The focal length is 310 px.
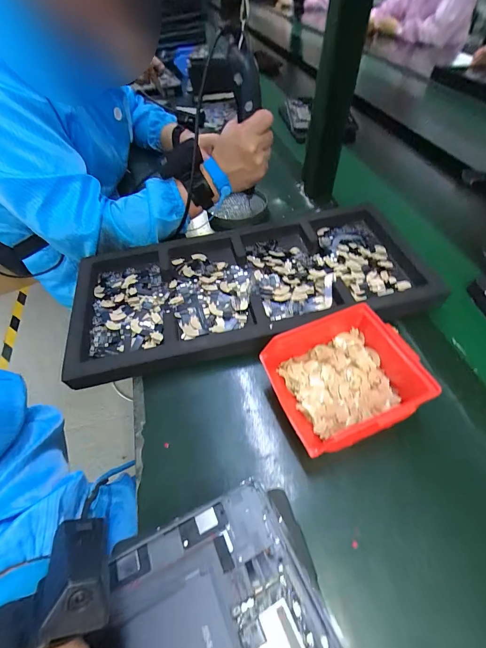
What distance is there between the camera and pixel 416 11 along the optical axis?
4.271 feet

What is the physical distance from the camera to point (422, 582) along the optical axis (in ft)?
0.846

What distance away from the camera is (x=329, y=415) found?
0.325 m

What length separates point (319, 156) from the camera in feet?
1.659

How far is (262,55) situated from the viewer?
0.968 m

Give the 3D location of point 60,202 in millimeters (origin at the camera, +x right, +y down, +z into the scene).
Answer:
(-261, -173, 441)

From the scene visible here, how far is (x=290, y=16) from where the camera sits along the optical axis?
160.4 centimetres

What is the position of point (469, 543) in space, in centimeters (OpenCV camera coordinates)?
(19.7, 19.2, 26.9)

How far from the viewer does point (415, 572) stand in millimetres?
262

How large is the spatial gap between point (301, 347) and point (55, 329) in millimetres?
1562

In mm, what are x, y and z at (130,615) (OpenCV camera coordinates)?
(-82, 214, 227)

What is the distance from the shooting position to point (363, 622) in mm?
244

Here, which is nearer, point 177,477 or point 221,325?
point 177,477

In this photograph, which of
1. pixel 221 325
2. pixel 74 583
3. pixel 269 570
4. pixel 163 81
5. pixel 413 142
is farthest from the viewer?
pixel 163 81

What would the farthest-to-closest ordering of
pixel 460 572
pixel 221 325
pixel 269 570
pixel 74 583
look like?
1. pixel 221 325
2. pixel 460 572
3. pixel 269 570
4. pixel 74 583

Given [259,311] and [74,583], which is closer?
[74,583]

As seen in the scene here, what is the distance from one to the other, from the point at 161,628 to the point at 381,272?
1.448 ft

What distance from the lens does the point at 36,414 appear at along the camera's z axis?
316 millimetres

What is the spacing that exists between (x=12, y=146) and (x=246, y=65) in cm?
33.3

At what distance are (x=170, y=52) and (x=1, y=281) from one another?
1223 mm

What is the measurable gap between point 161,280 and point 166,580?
354 mm

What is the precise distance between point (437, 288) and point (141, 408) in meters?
0.393

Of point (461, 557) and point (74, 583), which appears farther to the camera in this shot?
point (461, 557)
